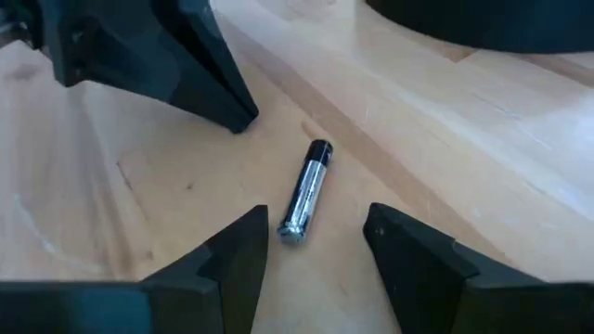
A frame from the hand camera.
remaining stroke from the jaw tips to the battery - 0.005 metres
left/right shift for the battery - Left by 0.006 metres
